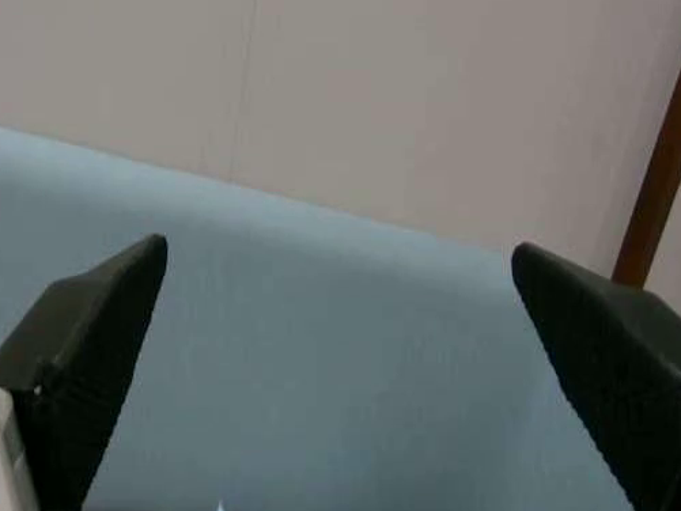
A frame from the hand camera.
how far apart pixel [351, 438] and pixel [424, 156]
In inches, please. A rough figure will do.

14 inches

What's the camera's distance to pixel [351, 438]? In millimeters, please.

728 millimeters

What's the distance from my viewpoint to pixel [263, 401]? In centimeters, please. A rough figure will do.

67 centimeters

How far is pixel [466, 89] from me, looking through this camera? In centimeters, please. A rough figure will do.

71 centimeters

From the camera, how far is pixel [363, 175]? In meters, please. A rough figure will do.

0.70 meters

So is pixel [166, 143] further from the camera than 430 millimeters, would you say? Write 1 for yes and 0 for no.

1

